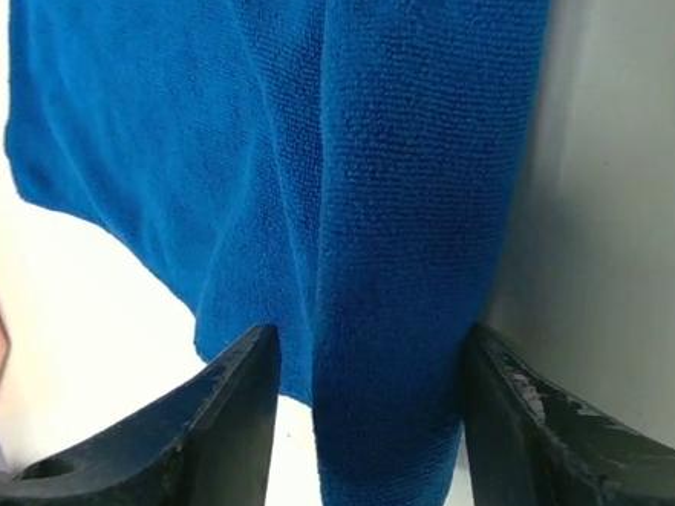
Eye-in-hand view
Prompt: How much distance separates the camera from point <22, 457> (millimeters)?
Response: 547 millimeters

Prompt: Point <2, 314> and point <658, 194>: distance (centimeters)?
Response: 48.4 centimeters

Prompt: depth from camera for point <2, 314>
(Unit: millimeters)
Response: 489 millimeters

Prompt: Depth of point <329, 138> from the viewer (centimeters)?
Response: 12.2 centimeters

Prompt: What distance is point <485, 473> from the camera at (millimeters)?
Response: 112 millimeters

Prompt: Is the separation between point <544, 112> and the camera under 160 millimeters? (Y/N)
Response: Y

